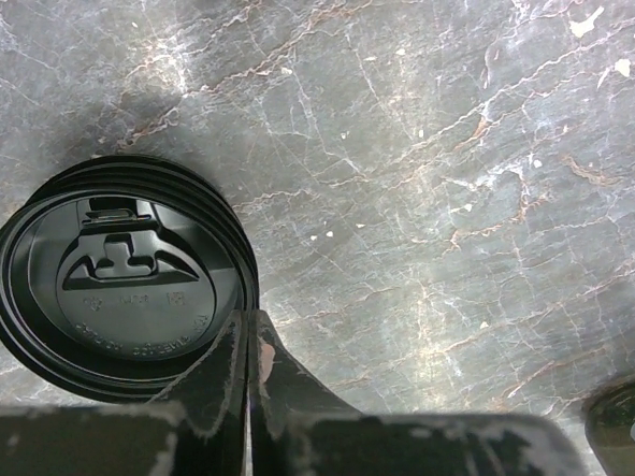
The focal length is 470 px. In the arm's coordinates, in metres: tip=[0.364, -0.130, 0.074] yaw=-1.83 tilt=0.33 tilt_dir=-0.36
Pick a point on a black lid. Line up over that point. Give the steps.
Black lid: pixel (118, 271)
Spot straight below the gripper: (246, 277)
Offset right in the picture ≈ -0.046 m
Offset up in the picture ≈ 0.002 m
Picture right, in the arm's axes = (cos(yaw), sin(yaw)) = (cos(-1.83), sin(-1.83)) = (-0.256, -0.967)
Picture up, in the arm's axes = (-sin(yaw), cos(yaw)) = (0.967, -0.256)
Move = offset right * picture right + offset up * picture up = -0.046 * (-0.256, -0.967) + 0.002 * (0.967, -0.256) = (0.014, 0.044) m
New position = tip + move = (0.364, -0.130) + (0.014, 0.044) = (0.378, -0.086) m
Distance to move = sqrt(0.014^2 + 0.044^2) = 0.046 m
Lined up to begin with (within 0.02 m)? 0.046 >= 0.02, so no
